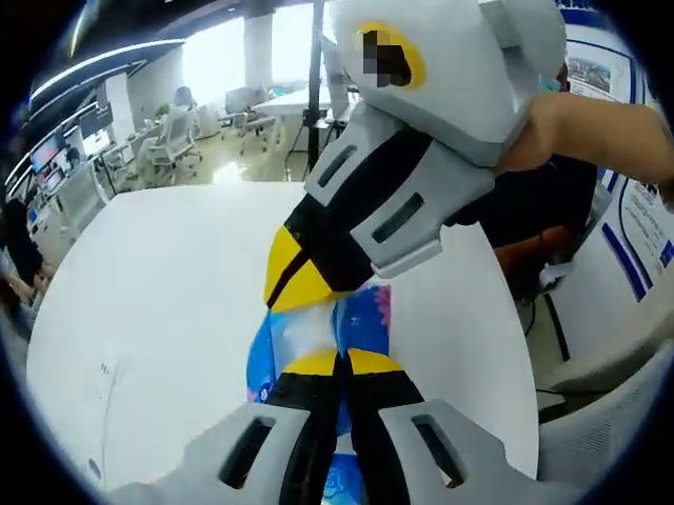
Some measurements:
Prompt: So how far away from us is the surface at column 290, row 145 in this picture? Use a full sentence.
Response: The surface at column 290, row 145 lies at roughly 267 cm from the camera.

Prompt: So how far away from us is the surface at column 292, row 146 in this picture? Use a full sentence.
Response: The surface at column 292, row 146 lies at roughly 266 cm from the camera.

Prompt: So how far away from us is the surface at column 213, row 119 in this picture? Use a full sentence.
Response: The surface at column 213, row 119 lies at roughly 312 cm from the camera.

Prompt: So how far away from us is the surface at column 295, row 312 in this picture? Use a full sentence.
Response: The surface at column 295, row 312 lies at roughly 12 cm from the camera.

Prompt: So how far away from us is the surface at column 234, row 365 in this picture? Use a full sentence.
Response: The surface at column 234, row 365 lies at roughly 20 cm from the camera.

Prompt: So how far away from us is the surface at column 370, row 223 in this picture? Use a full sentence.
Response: The surface at column 370, row 223 lies at roughly 9 cm from the camera.

